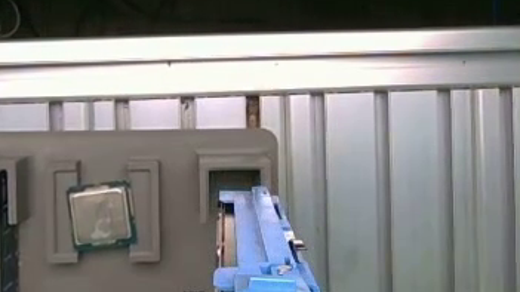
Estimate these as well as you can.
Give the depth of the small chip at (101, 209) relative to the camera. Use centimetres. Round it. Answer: 34 centimetres
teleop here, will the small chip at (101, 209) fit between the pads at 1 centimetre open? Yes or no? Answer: no
